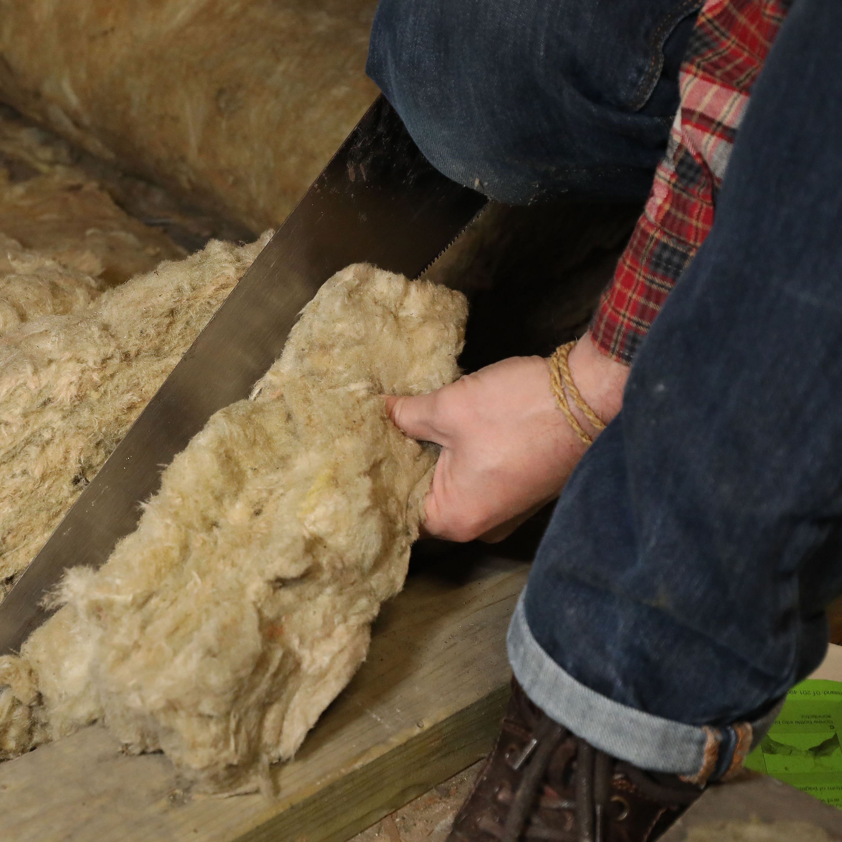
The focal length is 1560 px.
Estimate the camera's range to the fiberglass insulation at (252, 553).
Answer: It's about 931 mm away.
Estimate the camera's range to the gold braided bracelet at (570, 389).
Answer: It's about 931 mm away.
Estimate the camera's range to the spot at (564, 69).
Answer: It's about 914 mm away.
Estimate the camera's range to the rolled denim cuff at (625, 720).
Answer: It's about 843 mm away.
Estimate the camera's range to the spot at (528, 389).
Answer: It's about 945 mm away.
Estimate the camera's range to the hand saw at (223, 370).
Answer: It's about 1050 mm away.
